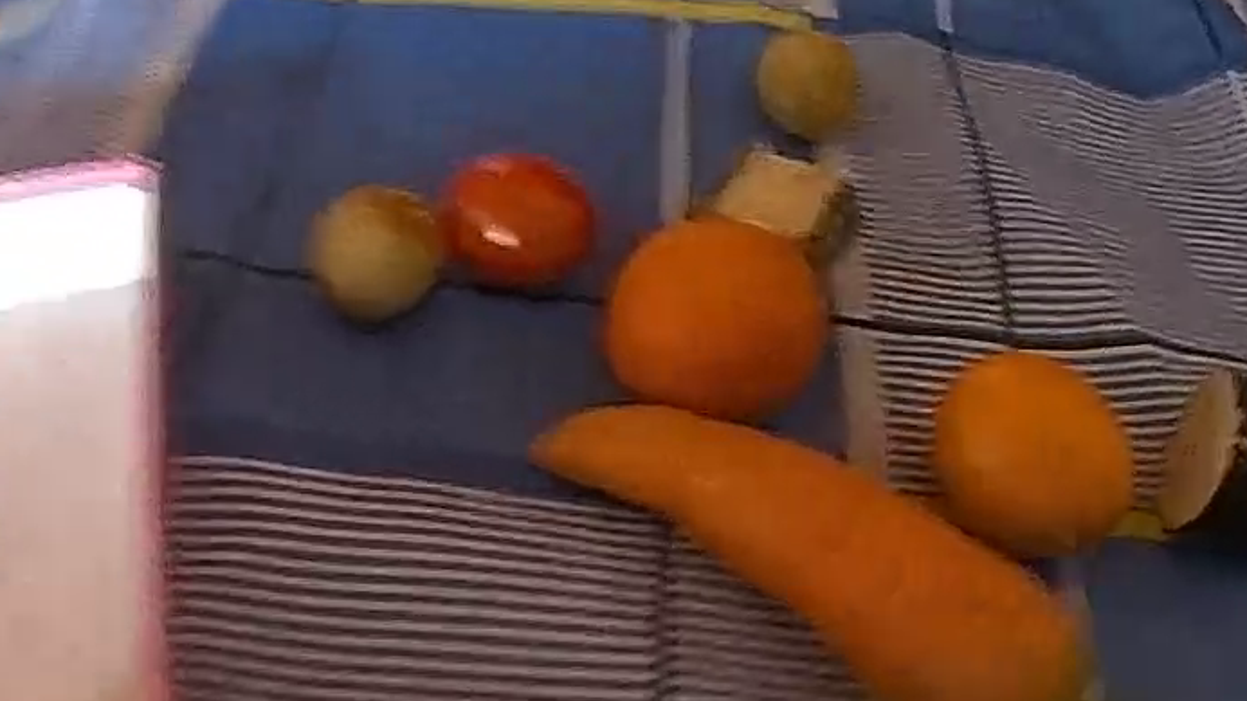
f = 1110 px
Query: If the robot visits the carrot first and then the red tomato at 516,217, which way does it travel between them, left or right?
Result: Left.
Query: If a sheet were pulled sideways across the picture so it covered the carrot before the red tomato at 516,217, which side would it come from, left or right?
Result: Right.
